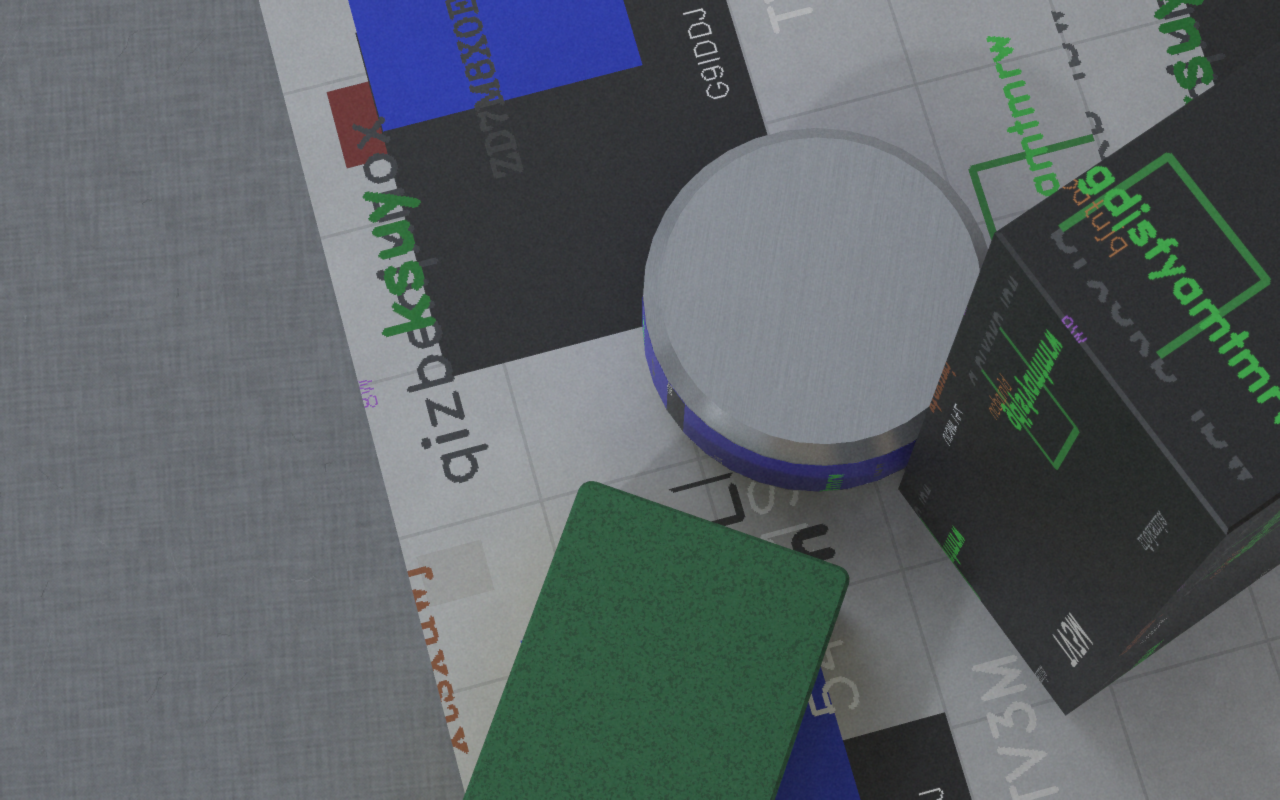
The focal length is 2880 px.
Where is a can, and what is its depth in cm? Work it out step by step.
Position in the image: (808, 305)
Opposite edges: (735, 471), (861, 134)
Span in pixels = √((861 - 735)² + (471 - 134)²) = 360 px
Physical span ≈ 8.7 cm
Depth = focal length × physical span / span in pixels = 2880 × 8.7 / 360 = 69.6 cm
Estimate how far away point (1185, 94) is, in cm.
74.0
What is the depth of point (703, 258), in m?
0.690
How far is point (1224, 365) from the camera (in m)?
0.516
